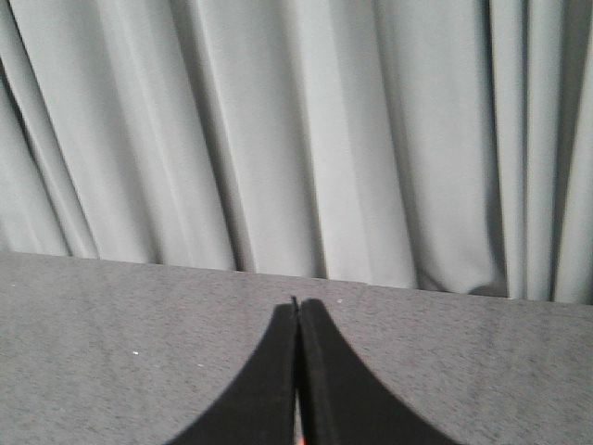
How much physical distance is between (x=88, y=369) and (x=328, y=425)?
0.579m

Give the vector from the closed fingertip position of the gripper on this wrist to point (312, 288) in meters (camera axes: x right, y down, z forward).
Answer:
(0.018, 0.078, 0.536)

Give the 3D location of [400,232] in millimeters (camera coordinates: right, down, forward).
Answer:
(138, 27, 623)

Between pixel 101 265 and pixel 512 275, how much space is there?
0.658m

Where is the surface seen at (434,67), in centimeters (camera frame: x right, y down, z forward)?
(16.1, -17.5, 54.8)

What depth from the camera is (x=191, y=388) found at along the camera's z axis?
0.505 metres

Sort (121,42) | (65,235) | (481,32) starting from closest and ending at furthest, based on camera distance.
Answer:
(481,32) → (121,42) → (65,235)

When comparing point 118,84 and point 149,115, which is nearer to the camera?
point 149,115

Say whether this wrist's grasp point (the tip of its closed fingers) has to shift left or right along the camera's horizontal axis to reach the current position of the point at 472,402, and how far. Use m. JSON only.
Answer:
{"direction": "right", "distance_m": 0.166}

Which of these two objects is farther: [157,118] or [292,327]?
[157,118]

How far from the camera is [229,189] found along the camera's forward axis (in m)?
0.701

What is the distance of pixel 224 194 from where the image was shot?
70.9 centimetres

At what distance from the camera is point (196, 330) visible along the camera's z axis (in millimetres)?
599

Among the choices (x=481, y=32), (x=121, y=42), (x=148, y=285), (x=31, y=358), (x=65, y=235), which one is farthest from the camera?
(x=65, y=235)

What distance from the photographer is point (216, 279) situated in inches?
27.97

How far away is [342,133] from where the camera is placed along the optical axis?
574mm

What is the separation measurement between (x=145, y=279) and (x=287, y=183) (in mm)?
289

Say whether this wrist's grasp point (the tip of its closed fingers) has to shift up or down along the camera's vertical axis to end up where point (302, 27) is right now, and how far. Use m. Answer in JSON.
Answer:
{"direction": "up", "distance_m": 0.252}

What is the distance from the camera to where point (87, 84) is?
26.94 inches

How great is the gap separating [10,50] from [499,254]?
2.512ft

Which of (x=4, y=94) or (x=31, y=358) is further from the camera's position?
(x=4, y=94)

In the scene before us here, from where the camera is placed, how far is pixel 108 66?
694 millimetres

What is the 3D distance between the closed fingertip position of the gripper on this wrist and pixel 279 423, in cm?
5.2

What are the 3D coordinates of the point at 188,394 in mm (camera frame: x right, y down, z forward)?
(-121, 198, 498)

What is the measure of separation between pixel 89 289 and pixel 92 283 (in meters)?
0.020

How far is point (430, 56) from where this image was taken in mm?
545
